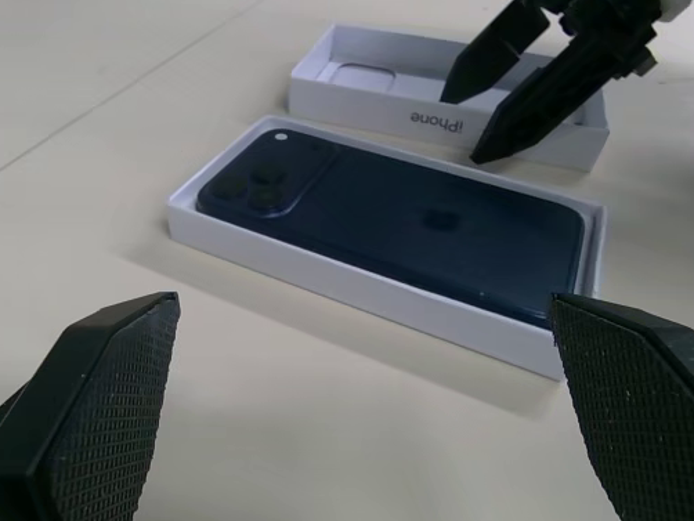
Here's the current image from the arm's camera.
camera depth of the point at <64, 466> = 2.3 in.
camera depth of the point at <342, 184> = 9.8 in.
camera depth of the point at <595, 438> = 3.5 in.
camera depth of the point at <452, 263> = 8.4 in.
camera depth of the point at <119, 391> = 2.8 in.
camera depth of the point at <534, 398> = 7.5 in.
